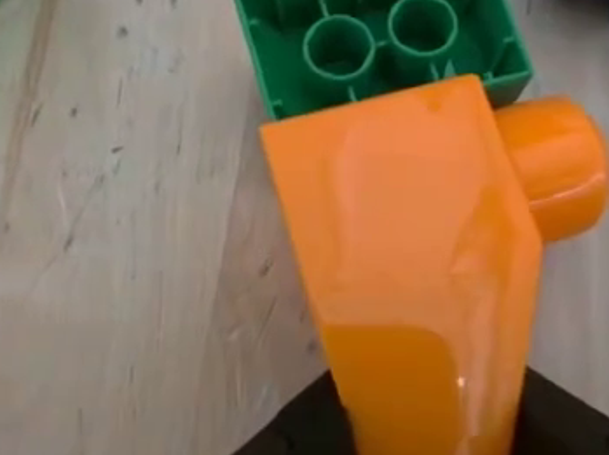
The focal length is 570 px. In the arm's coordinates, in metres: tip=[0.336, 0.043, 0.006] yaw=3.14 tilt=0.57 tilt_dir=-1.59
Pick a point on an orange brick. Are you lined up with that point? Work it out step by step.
Orange brick: at (423, 293)
Where the gripper would land: (419, 374)
Offset right in the image ≈ -0.003 m
Offset up in the image ≈ 0.010 m
Image right, in the arm's axes = (cos(yaw), sin(yaw)) = (cos(3.14), sin(3.14)) = (-1.000, 0.002)
Image up, in the arm's axes = (-sin(yaw), cos(yaw)) = (-0.002, -1.000)
Move = offset right × image right + offset up × image up = -0.003 × (-1.000, 0.002) + 0.010 × (-0.002, -1.000) = (0.003, -0.010) m
Goal = tip + move = (0.336, 0.043) + (0.003, -0.010) = (0.339, 0.033) m
Length of the move = √(0.003² + (-0.010)²) = 0.010 m
Lined up (within 0.02 m)? 0.010 < 0.02, so yes
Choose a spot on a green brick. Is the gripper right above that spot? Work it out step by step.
Green brick: at (381, 32)
Where the gripper would land: (419, 374)
Offset right in the image ≈ -0.008 m
Offset up in the image ≈ 0.062 m
Image right, in the arm's axes = (cos(yaw), sin(yaw)) = (cos(3.14), sin(3.14)) = (-1.000, 0.002)
Image up, in the arm's axes = (-sin(yaw), cos(yaw)) = (-0.002, -1.000)
Move = offset right × image right + offset up × image up = -0.008 × (-1.000, 0.002) + 0.062 × (-0.002, -1.000) = (0.008, -0.062) m
Goal = tip + move = (0.336, 0.043) + (0.008, -0.062) = (0.344, -0.019) m
Length of the move = √(0.008² + (-0.062)²) = 0.063 m
Lined up (within 0.02 m)? 0.063 ≥ 0.02, so no
